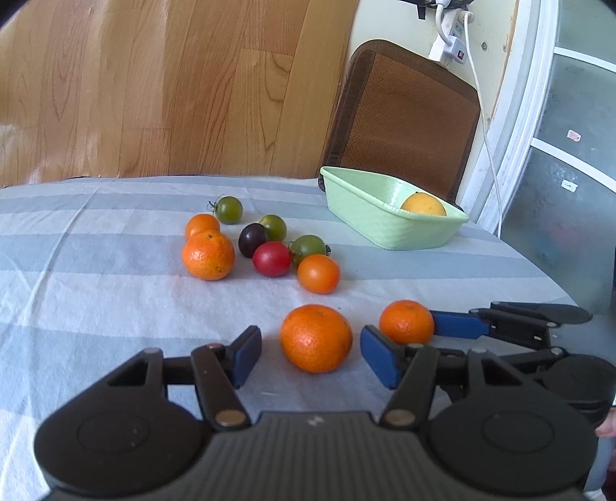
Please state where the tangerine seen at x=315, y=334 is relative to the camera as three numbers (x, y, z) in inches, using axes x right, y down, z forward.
(0.0, 1.4, 5.7)
